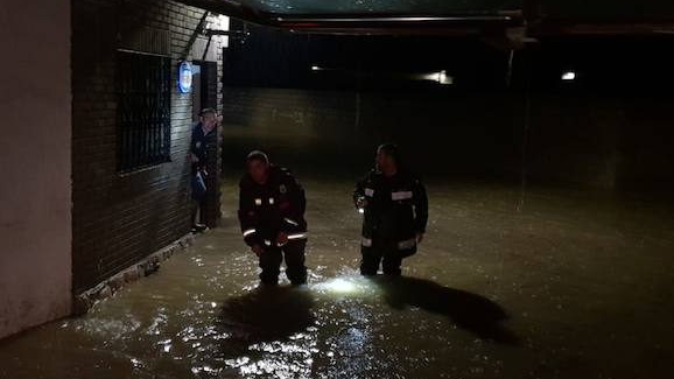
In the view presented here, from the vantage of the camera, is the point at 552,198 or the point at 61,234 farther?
the point at 552,198

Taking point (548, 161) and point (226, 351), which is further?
point (548, 161)

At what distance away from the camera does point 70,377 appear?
205 inches

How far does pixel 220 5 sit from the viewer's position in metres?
5.04

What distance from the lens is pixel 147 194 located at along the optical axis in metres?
7.88

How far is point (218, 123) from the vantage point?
9993 millimetres

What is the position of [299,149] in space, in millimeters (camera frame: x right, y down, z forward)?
(-1174, -1230, 21720)

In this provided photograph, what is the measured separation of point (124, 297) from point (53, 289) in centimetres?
90

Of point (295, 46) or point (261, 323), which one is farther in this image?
point (295, 46)

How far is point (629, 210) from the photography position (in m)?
13.2

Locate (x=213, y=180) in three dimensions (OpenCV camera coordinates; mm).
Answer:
(-1787, -133, 10171)

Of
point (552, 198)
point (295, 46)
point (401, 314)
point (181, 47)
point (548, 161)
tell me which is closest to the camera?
point (401, 314)

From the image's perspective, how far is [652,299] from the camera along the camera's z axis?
768cm

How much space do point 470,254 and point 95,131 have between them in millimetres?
5237

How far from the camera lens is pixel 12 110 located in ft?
18.1

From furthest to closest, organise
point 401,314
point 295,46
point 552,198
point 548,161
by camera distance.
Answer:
point 295,46
point 548,161
point 552,198
point 401,314

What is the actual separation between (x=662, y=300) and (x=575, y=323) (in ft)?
5.02

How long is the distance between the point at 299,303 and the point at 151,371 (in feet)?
6.53

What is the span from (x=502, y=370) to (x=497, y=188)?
10554mm

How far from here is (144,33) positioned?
748 centimetres

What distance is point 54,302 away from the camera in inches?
246

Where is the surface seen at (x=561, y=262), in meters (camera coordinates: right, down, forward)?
(3.00, 0.98, 9.17)

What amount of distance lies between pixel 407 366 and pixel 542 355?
126 centimetres
